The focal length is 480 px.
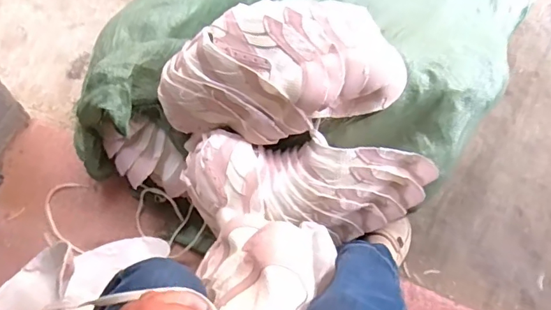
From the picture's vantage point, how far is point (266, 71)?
71.1cm

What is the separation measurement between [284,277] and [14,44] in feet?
3.40

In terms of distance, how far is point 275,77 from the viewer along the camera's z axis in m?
0.71

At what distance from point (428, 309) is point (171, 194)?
0.52m

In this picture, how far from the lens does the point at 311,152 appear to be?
0.75 meters

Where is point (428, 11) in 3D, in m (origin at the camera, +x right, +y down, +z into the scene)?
(0.272, -0.255, 0.855)

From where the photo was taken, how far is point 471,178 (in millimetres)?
1048

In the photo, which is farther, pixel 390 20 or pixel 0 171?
pixel 0 171

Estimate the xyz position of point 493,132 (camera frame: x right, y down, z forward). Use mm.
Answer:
(500, -52, 1107)

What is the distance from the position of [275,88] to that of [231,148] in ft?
0.39

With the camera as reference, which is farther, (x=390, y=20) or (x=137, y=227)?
(x=137, y=227)

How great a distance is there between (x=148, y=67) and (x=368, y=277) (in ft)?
1.63

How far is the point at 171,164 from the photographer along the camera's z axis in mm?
860

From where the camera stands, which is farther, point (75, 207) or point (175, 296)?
point (75, 207)

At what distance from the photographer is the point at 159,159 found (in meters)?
0.86

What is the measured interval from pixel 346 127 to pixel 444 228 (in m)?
0.36

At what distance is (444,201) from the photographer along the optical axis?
102.0 cm

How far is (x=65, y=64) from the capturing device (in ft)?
3.76

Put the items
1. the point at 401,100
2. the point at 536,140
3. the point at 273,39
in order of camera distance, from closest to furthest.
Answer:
the point at 273,39 < the point at 401,100 < the point at 536,140

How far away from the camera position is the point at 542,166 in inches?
42.40

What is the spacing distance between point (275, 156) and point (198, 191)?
5.39 inches

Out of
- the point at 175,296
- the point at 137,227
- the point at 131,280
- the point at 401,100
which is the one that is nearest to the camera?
the point at 175,296

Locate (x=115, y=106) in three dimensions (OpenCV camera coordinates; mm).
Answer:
(-260, -78, 776)
